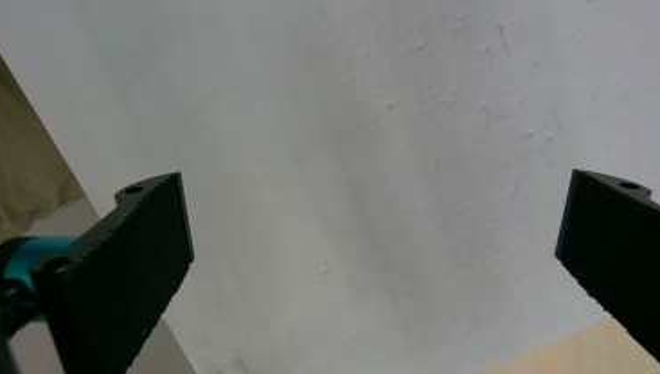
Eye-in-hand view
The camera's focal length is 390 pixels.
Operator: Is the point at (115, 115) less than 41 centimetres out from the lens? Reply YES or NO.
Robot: YES
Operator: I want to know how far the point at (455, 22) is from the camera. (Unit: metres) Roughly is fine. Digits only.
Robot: 0.20
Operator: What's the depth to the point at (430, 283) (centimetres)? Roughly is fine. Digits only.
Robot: 22
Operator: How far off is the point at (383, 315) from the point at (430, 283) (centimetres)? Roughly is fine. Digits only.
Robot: 3
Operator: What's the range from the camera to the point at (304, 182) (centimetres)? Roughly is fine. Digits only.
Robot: 21
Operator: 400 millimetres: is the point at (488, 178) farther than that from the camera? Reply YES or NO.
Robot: NO
